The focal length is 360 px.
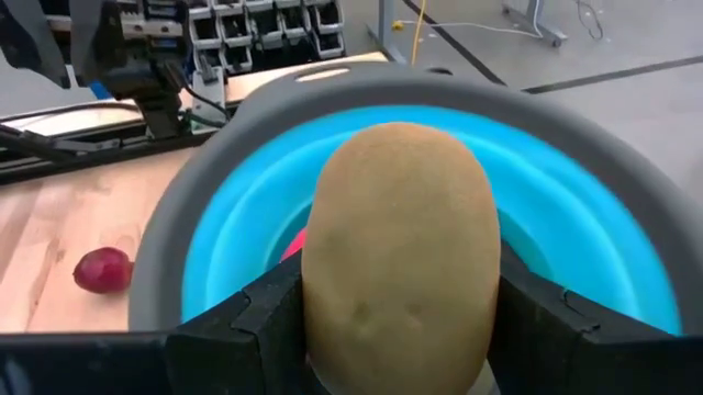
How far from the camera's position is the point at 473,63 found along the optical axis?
2.434 metres

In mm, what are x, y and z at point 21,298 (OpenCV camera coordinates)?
(-348, 104, 369)

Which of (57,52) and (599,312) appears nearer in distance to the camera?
(599,312)

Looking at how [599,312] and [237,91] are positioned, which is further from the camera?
[237,91]

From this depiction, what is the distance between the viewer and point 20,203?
1.506 feet

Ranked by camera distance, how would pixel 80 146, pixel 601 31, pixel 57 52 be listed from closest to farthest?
pixel 57 52, pixel 80 146, pixel 601 31

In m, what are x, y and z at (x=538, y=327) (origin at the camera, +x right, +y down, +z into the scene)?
(0.036, 0.025, 0.067)

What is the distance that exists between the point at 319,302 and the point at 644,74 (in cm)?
303.9

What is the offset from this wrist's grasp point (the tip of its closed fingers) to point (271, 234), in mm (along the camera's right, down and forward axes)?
(-51, -1, 67)

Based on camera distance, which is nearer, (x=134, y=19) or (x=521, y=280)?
(x=521, y=280)

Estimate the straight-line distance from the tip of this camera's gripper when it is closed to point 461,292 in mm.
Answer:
37

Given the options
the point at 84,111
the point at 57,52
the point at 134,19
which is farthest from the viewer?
the point at 84,111

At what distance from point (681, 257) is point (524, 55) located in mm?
2816

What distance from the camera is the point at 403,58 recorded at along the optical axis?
242.5 cm

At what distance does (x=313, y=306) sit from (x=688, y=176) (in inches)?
89.54

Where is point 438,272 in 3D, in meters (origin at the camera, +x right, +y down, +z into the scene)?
(0.018, 0.015, 0.074)

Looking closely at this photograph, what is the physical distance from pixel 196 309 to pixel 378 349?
8.2cm

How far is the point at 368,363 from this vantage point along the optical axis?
0.249ft

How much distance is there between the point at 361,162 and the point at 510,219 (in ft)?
0.448

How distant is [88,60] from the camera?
251 millimetres

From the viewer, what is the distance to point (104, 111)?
58.8cm

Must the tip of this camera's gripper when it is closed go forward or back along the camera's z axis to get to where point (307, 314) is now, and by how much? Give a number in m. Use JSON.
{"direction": "back", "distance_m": 0.023}

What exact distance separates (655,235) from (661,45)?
132.94 inches

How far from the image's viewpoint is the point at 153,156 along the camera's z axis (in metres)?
0.514

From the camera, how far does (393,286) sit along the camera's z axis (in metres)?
0.074

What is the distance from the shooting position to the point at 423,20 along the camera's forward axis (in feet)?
9.528

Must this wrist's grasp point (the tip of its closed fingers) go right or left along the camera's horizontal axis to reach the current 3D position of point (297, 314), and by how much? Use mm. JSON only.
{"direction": "left", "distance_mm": 23}
